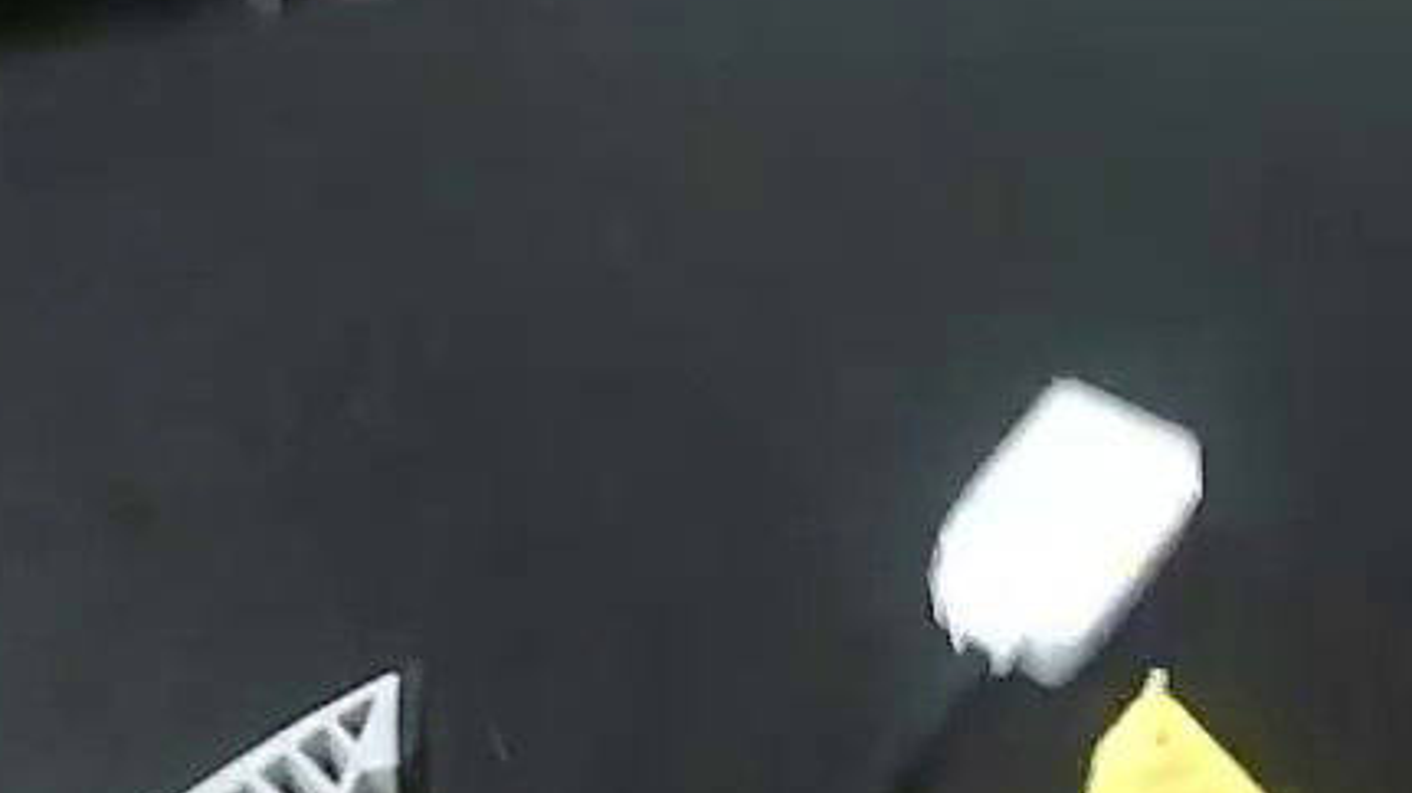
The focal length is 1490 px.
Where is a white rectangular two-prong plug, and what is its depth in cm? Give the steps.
Position in the image: (1066, 525)
Edges: (976, 650), (1143, 412)
Apparent size = sqrt((1143 - 976)**2 + (650 - 412)**2) = 291 px
True size ~ 5.1 cm
Distance = focal length * true size / apparent size = 1490 * 5.1 / 291 = 26.1 cm
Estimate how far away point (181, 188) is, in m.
0.344
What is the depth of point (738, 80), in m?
0.358
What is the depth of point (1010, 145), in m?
0.340
